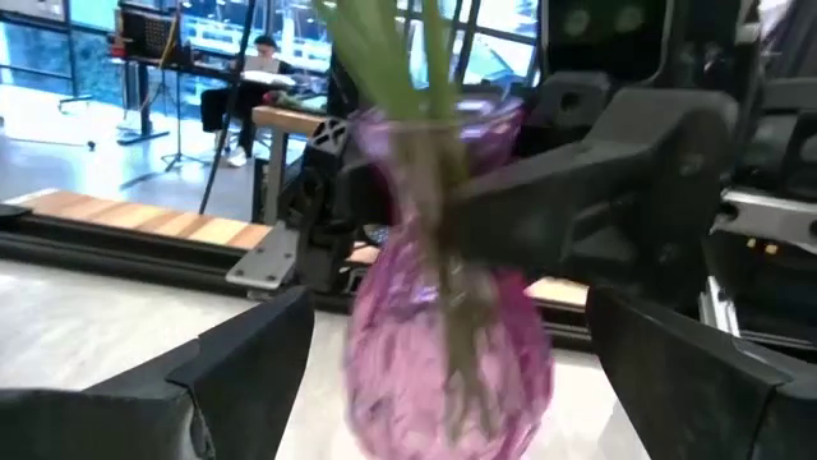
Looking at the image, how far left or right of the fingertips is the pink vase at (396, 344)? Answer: 14 millimeters to the left.
